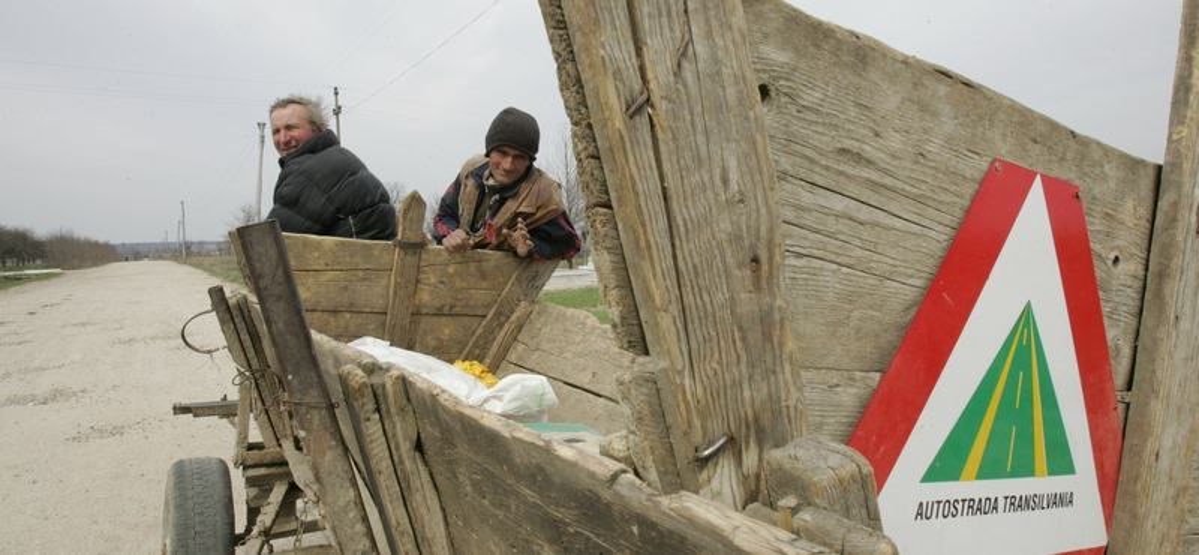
**Question:** farther from camera: the point at (888, 131) than the man with gray hair?
**Answer:** Nope.

**Question:** Can you estimate how far the man with gray hair at (324, 179) is from the man wearing knit hat at (507, 198)? Reply in plain English.
**Answer:** I get 0.69 meters.

**Question:** ok so the man wearing knit hat and the point at (645, 2), which one is further away from the camera in this shot
Reply in plain English.
**Answer:** The man wearing knit hat sits farther back.

**Question:** How far does the camera sit from the point at (1015, 375)? Reply in plain English.
**Answer:** About 1.47 meters from the camera.

**Question:** What's the camera's distance to the point at (541, 200)? Reply in plain English.
**Answer:** Close to 2.86 meters.

